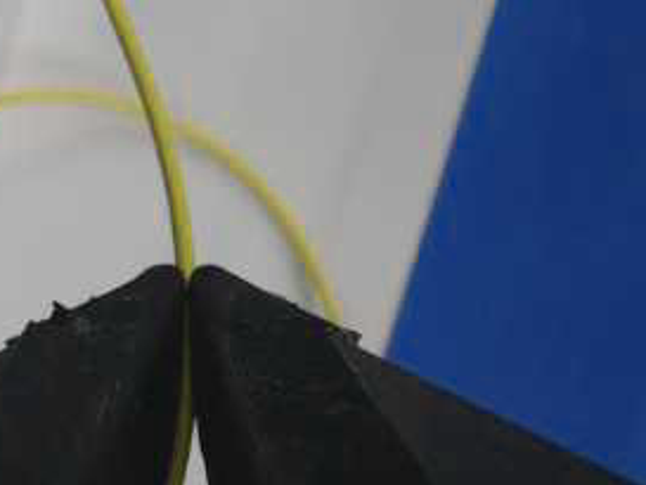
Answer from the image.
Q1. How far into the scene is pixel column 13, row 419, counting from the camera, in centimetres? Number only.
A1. 9.4

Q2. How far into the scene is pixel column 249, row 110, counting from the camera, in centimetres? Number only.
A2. 27.3

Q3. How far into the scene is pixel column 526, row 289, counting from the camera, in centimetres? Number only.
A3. 29.4

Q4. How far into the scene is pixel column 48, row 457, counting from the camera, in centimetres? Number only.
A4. 8.6

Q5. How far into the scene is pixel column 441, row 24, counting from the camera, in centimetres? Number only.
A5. 28.1

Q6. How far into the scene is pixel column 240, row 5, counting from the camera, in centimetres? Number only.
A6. 27.1

